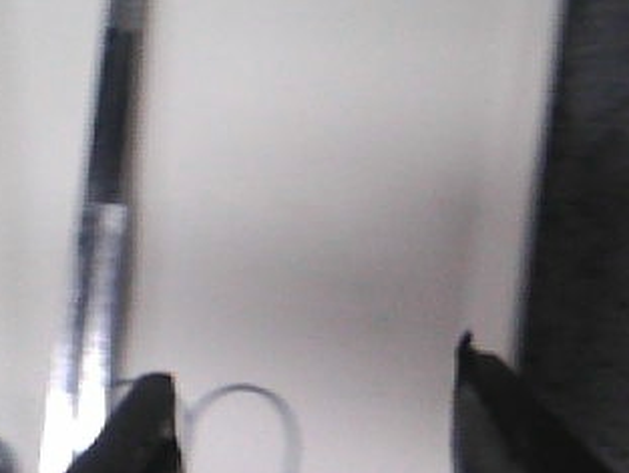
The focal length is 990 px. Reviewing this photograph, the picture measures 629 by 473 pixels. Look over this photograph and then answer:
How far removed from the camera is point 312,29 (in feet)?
0.650

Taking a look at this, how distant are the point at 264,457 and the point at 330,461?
0.013m

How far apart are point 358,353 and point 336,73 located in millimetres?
57

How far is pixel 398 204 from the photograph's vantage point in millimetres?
199

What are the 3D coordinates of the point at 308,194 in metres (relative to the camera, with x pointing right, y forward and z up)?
(-0.001, 0.201, 0.009)

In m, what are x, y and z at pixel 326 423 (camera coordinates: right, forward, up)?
(0.002, 0.203, -0.038)

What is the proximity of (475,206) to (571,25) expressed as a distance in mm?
41

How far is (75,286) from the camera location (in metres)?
0.204

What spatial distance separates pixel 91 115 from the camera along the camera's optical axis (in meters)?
0.201

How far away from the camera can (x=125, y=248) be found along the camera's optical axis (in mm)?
203

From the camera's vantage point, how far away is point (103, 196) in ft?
0.661

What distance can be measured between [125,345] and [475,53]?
0.092 meters

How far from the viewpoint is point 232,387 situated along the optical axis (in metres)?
0.204

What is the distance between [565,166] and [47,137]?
10.6cm

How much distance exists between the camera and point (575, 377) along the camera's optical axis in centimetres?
20.1

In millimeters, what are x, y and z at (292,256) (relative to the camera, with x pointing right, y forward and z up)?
(-5, 202, -4)

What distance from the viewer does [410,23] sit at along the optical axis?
0.197 metres

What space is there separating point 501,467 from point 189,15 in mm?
130
